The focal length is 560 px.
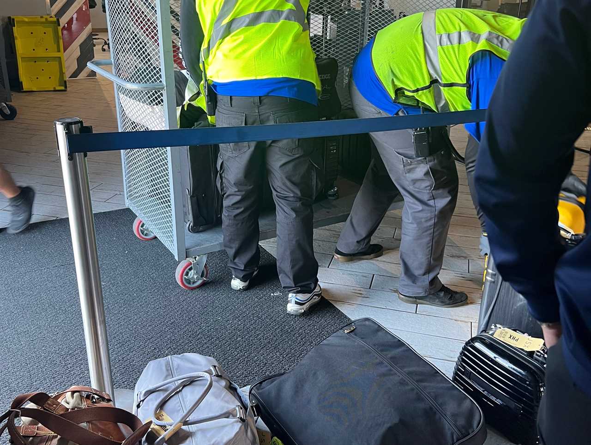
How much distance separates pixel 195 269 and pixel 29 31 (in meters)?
5.58

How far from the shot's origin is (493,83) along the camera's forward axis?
1.94 m

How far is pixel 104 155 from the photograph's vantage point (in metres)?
4.72

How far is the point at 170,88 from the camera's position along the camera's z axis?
226cm

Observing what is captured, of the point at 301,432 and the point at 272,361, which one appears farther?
the point at 272,361

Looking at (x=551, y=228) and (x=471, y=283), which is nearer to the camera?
(x=551, y=228)

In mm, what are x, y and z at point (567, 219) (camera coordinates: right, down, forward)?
(933, -11, 1932)

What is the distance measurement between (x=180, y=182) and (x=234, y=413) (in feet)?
4.31

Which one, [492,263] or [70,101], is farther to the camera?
[70,101]

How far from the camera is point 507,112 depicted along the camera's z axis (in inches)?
27.7

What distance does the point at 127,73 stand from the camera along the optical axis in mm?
2596

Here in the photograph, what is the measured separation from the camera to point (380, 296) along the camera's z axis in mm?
2662

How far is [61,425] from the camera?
3.87 feet

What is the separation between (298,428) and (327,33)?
85.9 inches

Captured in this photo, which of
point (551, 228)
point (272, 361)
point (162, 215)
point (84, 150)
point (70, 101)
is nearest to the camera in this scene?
point (551, 228)

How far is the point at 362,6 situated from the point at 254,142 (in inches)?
49.5

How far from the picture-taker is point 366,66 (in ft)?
7.95

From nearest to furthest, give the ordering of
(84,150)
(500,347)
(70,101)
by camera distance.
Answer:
(84,150) < (500,347) < (70,101)

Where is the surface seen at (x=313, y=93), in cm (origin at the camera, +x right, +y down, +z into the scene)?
(7, -52, 225)

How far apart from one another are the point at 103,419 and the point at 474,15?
1.84 m

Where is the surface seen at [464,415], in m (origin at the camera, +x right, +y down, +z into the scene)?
(0.46, 0.52, 1.52)

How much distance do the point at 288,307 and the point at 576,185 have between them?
1.25 m

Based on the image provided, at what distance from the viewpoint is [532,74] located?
66cm
